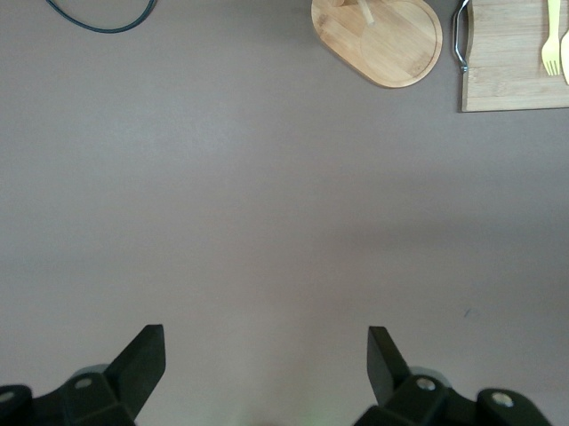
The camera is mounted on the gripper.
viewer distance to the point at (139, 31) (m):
0.551
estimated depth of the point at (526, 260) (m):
0.610
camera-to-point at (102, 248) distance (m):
0.620
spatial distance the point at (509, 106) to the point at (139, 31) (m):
0.609
